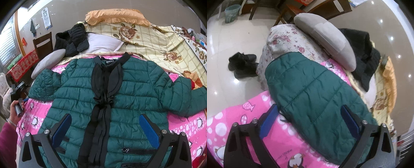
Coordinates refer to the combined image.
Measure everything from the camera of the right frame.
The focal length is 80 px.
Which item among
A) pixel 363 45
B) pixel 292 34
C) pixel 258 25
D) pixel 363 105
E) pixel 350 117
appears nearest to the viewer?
pixel 350 117

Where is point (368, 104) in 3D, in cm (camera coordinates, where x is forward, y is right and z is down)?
(51.4, 49.0, 16.6)

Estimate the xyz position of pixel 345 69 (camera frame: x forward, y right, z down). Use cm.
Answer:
(36.6, 18.0, -7.6)

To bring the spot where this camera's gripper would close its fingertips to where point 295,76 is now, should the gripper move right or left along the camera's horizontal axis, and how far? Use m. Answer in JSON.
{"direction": "left", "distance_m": 0.024}

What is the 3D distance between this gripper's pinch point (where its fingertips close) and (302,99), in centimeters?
2.0

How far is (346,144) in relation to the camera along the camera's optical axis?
123mm

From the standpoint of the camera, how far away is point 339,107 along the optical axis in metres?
0.14

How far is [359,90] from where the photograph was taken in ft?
1.32

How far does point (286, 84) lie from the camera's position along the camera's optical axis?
124mm

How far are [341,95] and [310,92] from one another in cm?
6.6

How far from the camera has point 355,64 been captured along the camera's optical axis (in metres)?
0.38

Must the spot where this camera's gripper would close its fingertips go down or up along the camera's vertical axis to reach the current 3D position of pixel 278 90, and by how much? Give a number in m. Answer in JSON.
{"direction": "up", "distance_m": 0.025}

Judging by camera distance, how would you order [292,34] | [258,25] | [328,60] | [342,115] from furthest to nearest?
[258,25], [328,60], [292,34], [342,115]

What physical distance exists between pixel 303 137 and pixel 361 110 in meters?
0.14

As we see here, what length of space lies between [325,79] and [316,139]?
11.2 centimetres

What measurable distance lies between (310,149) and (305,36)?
37.2cm

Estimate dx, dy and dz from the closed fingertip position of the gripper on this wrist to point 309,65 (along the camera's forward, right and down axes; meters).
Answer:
(0.029, -0.001, -0.075)

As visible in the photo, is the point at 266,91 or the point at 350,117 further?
the point at 266,91

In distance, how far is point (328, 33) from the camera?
0.948ft

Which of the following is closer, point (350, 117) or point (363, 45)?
point (350, 117)

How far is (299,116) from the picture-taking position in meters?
0.11

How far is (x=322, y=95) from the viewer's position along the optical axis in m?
0.13

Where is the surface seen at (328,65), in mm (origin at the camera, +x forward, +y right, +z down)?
(317, 77, -79)

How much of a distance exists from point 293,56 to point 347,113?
0.15 metres

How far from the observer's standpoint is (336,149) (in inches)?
4.57

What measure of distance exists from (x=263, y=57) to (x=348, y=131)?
1.693 ft

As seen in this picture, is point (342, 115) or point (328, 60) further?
point (328, 60)
